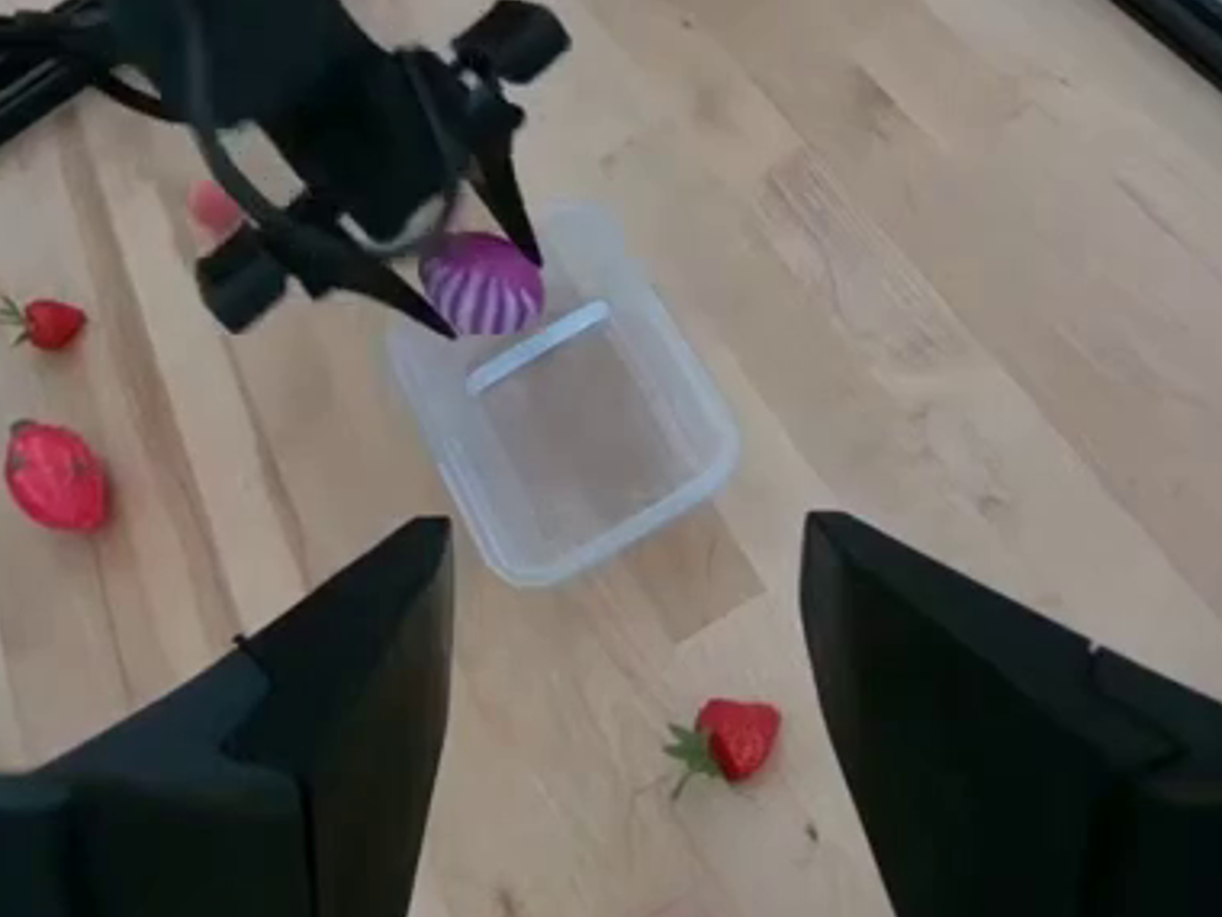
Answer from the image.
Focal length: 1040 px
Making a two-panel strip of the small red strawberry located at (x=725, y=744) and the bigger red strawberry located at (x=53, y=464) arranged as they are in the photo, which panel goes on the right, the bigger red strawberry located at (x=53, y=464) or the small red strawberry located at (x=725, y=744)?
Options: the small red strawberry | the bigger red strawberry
the small red strawberry
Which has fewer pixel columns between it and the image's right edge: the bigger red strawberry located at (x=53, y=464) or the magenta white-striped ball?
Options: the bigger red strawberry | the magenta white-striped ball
the magenta white-striped ball
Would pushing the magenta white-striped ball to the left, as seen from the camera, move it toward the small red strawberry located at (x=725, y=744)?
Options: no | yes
no
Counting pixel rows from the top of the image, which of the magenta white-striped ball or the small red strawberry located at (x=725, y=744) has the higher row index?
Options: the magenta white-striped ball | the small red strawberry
the small red strawberry
